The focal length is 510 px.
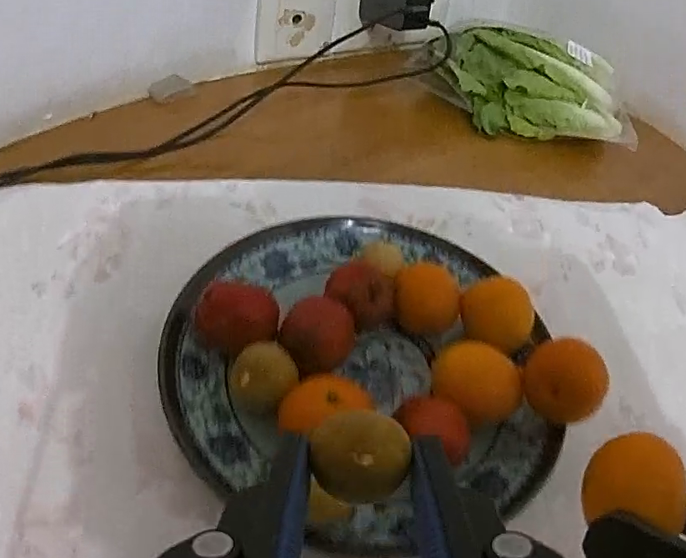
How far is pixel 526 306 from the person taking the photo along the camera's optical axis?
0.22 m

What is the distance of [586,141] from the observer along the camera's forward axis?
468 mm

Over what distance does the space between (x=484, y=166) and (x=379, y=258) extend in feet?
0.63

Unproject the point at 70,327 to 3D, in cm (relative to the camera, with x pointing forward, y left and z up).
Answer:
(21.8, 12.9, -2.1)

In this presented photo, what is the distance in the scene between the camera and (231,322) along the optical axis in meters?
0.20

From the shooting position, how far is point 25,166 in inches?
12.52

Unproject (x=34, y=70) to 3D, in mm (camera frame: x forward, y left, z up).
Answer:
(325, 240, 167)

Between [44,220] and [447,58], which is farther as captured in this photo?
[447,58]

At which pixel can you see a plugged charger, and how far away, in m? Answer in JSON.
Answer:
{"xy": [393, 6], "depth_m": 0.450}

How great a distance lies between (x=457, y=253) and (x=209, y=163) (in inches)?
7.14

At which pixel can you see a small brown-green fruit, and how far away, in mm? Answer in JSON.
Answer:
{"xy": [360, 456], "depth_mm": 107}

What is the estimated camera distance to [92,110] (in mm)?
381

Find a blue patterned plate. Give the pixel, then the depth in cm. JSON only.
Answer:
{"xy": [191, 406], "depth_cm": 18.6}

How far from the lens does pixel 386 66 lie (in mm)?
512

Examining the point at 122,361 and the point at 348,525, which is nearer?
the point at 348,525

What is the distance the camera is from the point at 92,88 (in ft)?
1.22

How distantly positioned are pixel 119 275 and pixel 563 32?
0.64 meters

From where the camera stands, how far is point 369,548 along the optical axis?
0.500 feet

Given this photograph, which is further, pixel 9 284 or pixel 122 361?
pixel 9 284

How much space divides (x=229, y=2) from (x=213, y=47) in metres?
0.04
